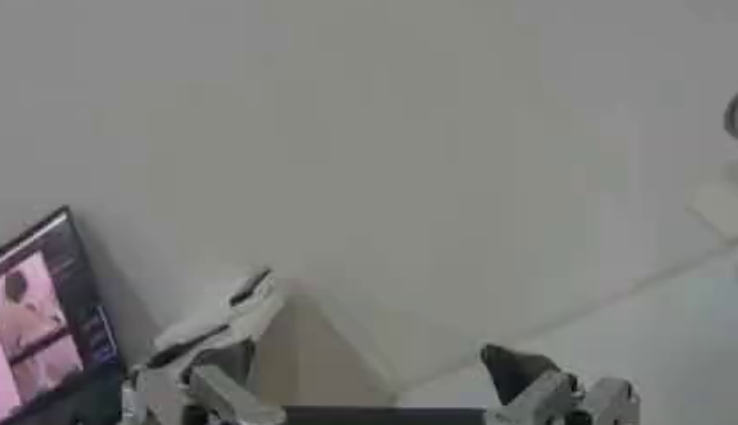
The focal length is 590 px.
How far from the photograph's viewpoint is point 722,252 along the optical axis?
0.662 meters

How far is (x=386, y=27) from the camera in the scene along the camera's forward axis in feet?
2.186

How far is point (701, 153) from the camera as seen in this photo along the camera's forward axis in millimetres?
641

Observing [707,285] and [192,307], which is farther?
[192,307]

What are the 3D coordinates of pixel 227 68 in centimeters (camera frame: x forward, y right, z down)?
(71.5, -17.7, -17.9)

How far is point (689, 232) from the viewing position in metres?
0.668

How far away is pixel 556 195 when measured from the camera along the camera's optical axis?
2.247 ft

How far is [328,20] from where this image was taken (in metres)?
0.677

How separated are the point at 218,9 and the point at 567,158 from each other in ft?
1.467

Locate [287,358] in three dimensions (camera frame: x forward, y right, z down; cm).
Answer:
(80.9, -11.4, 20.3)

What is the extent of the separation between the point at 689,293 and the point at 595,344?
4.37 inches

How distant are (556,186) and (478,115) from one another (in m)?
0.121

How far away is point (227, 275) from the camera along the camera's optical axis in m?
0.795

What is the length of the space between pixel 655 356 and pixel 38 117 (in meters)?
0.809

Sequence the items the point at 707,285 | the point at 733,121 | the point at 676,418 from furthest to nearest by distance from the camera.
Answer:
1. the point at 707,285
2. the point at 676,418
3. the point at 733,121

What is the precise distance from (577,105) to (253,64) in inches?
14.96

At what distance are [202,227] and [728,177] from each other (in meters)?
0.619

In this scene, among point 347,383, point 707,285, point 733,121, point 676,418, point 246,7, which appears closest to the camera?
point 733,121

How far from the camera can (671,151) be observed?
2.122 ft

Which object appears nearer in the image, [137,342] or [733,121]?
[733,121]

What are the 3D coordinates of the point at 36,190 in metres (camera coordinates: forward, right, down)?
(0.816, -0.481, -0.032)

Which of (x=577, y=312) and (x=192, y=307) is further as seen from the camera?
(x=192, y=307)

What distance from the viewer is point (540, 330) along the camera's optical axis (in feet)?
2.407
